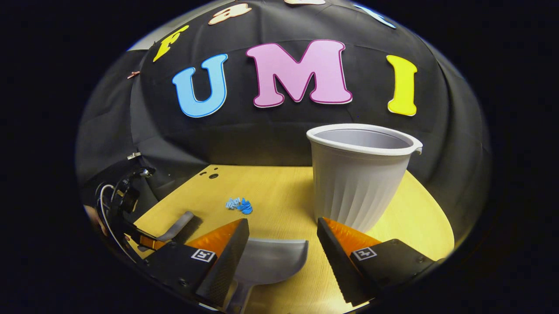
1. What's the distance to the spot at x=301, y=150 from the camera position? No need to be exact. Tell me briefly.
529 millimetres from the camera.
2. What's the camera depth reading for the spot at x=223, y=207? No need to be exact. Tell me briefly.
Looks like 411 millimetres.
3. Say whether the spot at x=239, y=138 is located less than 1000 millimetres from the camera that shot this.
Yes.
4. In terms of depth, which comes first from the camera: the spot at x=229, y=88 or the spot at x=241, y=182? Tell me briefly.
Looks like the spot at x=229, y=88.
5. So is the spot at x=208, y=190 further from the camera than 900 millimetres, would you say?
No.
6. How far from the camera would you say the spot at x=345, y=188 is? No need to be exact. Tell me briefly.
It's roughly 195 millimetres from the lens.
